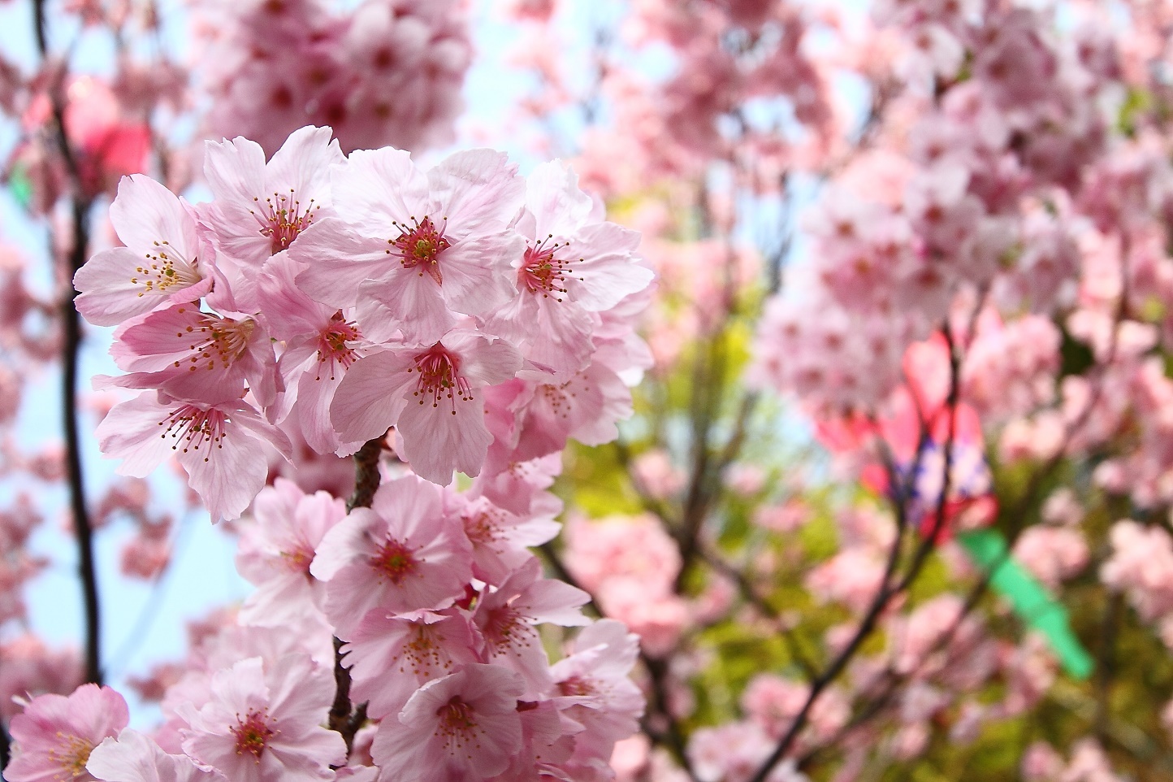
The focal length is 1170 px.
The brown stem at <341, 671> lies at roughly 20.9 centimeters from the camera.
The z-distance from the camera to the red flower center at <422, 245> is 18.4 centimeters.
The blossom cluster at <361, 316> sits 17.9 centimeters from the camera.
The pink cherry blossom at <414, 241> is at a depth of 18.5 centimeters.
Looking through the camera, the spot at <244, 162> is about 19.2 centimeters away.
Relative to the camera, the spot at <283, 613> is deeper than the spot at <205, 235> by 2.9 centimeters.
